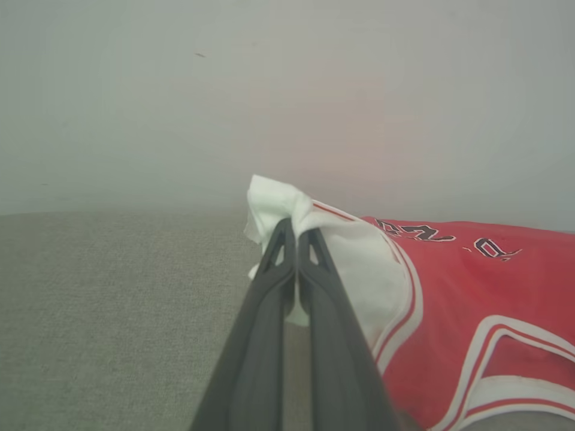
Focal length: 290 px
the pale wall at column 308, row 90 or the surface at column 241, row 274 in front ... the surface at column 241, row 274
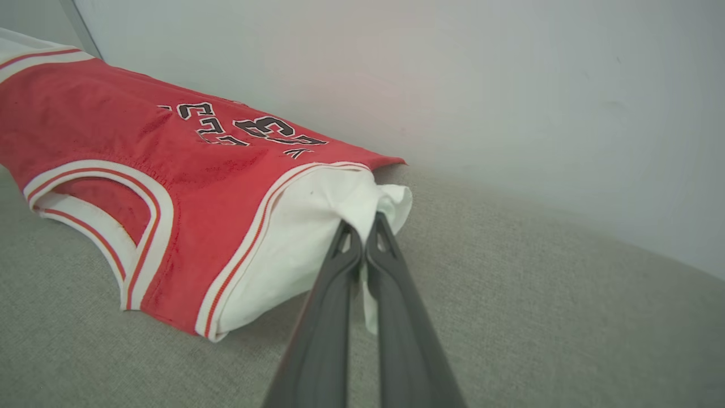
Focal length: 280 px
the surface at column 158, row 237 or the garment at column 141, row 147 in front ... the surface at column 158, row 237
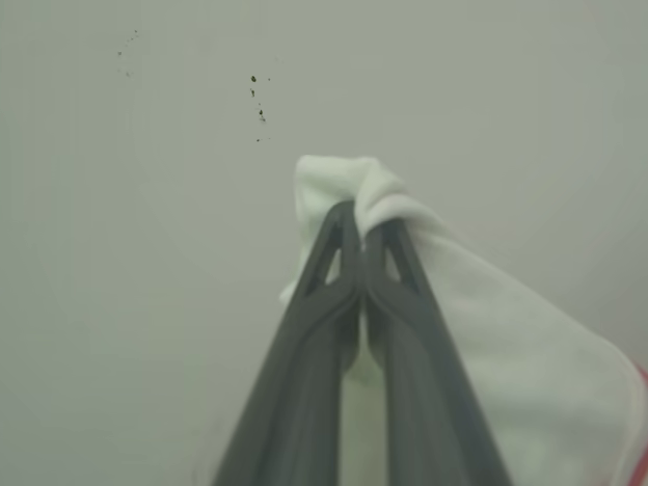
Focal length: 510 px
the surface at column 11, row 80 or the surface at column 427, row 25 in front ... the surface at column 11, row 80
